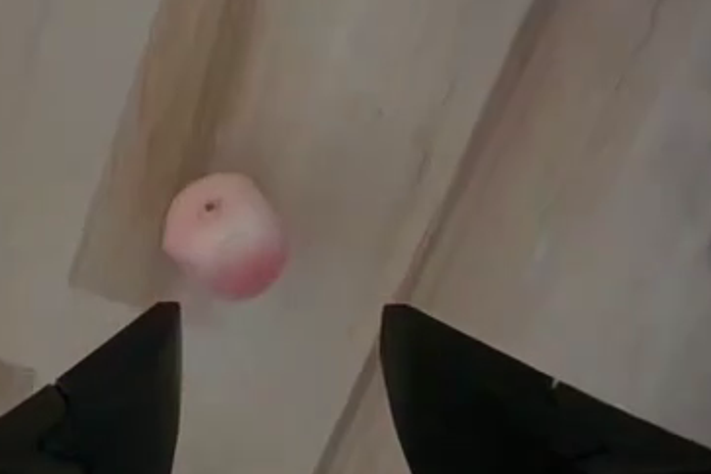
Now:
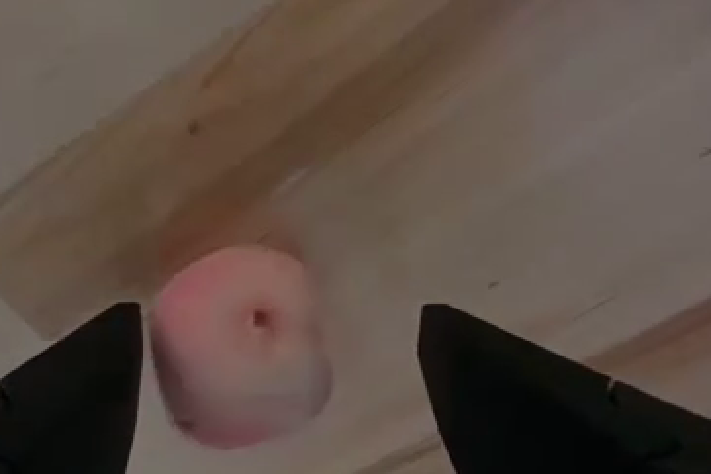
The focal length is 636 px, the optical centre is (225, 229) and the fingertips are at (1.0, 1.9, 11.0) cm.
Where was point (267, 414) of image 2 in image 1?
[254, 262]
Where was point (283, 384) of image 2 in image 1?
[249, 236]
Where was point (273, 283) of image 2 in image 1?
[216, 188]
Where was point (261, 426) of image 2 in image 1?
[258, 272]
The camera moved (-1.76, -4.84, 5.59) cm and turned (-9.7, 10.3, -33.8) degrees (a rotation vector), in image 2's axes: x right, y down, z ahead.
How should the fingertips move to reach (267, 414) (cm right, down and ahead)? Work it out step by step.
Match in image 1: (254, 262)
Lens distortion: small
Without the rotation = (254, 262) rotated by (9.7, -10.3, 33.8) degrees = (153, 137)
Disparity in y = 137 − 414 = -277 px
Pixels from centre = 137 − 229 = -92 px
Depth = (focal length × move down − pixels from centre × move ahead) / disparity = (636 × (-4.84) − (-92) × 5.59) / (-277) = (-3078.24 − (-514.28)) / (-277) = -2563.96 / (-277) = 9.3 cm
Right of the camera = (x − centre x) × depth / focal length = (267 − 225) × 9.3 / 636 = 0.6 cm
Down from the camera = (y − centre y) × depth / focal length = (414 − 229) × 9.3 / 636 = 2.7 cm
Offset = (right, down, depth) − fingertips = (0.6, 2.7, 9.3) − (1.0, 1.9, 11.0) = (-0.4, 0.8, -1.7) cm
Between the fingers? yes
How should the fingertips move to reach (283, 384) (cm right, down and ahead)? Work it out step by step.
Match in image 1: (249, 236)
Lens distortion: small
Without the rotation = (249, 236) rotated by (9.7, -10.3, 33.8) degrees = (163, 112)
Disparity in y = 112 − 384 = -272 px
Pixels from centre = 112 − 229 = -117 px
Depth = (focal length × move down − pixels from centre × move ahead) / disparity = (636 × (-4.84) − (-117) × 5.59) / (-272) = (-3078.24 − (-654.03)) / (-272) = -2424.21 / (-272) = 8.9 cm
Right of the camera = (x − centre x) × depth / focal length = (283 − 225) × 8.9 / 636 = 0.8 cm
Down from the camera = (y − centre y) × depth / focal length = (384 − 229) × 8.9 / 636 = 2.2 cm
Offset = (right, down, depth) − fingertips = (0.8, 2.2, 8.9) − (1.0, 1.9, 11.0) = (-0.2, 0.3, -2.1) cm
Between the fingers? yes
